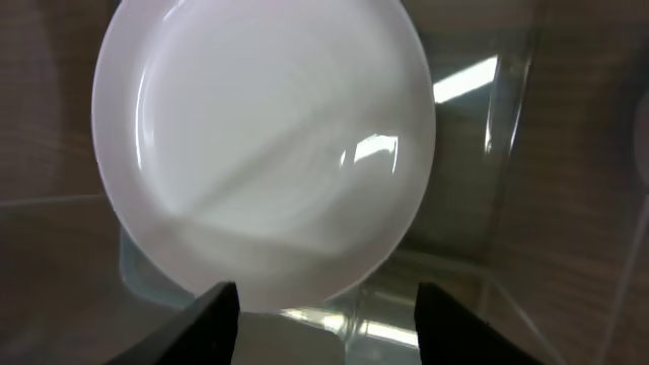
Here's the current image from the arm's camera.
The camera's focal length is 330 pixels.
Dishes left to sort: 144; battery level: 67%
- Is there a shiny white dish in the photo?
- Yes, there is.
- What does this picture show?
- A glossy white round dish sits above a clear, see-through container on a dark brown surface, with two black gripper fingers at the bottom edge.
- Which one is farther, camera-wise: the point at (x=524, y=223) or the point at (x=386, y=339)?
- the point at (x=386, y=339)
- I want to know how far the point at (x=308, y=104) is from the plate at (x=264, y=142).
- approximately 3 centimeters
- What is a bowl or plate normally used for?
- It is normally used for holding or serving food.
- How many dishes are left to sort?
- There are 144 dishes left to sort.
